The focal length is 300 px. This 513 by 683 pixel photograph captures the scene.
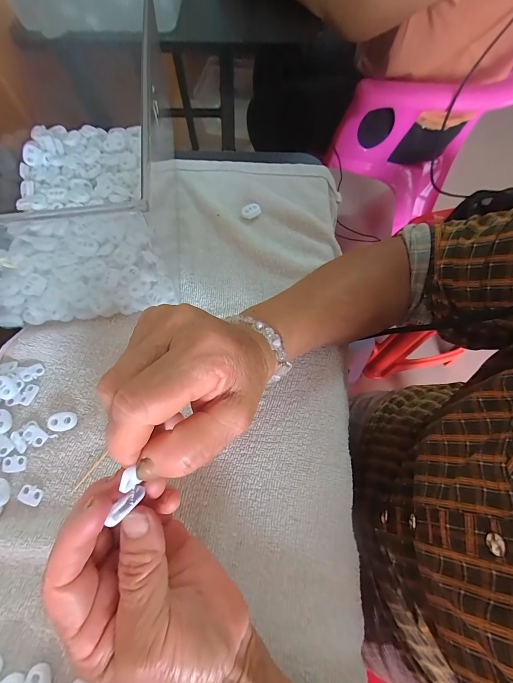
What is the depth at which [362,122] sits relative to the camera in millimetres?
716

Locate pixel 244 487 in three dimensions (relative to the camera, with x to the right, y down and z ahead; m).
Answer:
(-0.010, 0.116, 0.240)

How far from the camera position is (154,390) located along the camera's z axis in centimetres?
12.6

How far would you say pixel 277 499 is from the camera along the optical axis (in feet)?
0.778

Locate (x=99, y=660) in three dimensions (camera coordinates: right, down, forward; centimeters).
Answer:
(-7.3, 14.8, 14.1)

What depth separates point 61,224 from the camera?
1.035 ft

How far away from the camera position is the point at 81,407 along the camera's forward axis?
0.865ft

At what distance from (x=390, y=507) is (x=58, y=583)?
0.939 ft

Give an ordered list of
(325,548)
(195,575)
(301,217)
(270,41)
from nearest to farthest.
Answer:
(195,575), (325,548), (301,217), (270,41)

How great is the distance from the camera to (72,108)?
53.6 centimetres

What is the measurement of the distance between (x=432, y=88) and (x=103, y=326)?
80.4 cm

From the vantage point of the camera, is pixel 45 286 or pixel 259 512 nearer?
pixel 259 512

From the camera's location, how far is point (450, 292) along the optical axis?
251mm

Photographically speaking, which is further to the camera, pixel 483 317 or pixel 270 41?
pixel 270 41

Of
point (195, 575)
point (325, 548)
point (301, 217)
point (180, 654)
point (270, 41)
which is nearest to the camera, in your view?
point (180, 654)

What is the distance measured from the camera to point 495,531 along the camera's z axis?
193mm

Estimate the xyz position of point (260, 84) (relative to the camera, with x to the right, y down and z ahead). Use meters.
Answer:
(0.010, -0.577, 0.681)

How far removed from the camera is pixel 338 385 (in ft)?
0.891

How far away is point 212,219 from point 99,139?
0.611 ft

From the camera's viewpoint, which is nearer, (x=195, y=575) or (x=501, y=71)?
(x=195, y=575)

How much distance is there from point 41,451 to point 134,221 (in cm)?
23.1

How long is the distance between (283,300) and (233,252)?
4.67 inches

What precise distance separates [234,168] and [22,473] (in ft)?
1.239
